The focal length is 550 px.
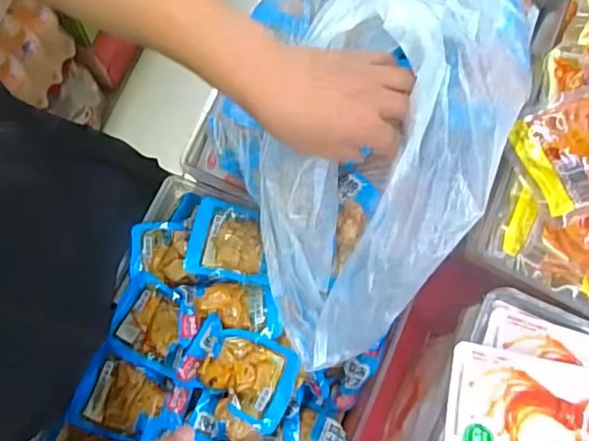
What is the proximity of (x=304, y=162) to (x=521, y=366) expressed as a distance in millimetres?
208

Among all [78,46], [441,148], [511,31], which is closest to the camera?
[441,148]

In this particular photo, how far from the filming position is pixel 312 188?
1.428 feet

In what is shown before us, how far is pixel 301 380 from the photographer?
46.2cm

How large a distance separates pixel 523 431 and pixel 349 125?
0.23m

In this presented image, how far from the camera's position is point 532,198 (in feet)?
1.37

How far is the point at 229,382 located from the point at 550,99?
13.06 inches

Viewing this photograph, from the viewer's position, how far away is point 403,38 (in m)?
0.39

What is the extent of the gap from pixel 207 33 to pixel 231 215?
0.21 meters

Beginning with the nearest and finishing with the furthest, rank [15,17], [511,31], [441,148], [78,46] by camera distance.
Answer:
[441,148]
[511,31]
[15,17]
[78,46]

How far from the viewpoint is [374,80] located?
1.291 feet

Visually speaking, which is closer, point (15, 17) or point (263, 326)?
point (263, 326)

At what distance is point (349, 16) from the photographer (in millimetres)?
414

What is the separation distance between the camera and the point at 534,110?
429 millimetres

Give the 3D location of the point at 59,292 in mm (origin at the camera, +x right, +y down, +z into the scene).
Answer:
(-187, 57, 425)

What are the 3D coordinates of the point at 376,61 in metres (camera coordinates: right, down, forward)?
(0.058, -0.115, 0.402)

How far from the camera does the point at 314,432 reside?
469mm

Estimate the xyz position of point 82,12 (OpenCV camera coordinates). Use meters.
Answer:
(-0.133, -0.131, 0.331)

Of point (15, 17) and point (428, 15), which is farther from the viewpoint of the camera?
point (15, 17)

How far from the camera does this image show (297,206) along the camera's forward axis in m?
0.44

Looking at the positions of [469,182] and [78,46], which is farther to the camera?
[78,46]

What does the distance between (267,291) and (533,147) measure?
0.24m

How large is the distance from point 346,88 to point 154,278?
257 millimetres
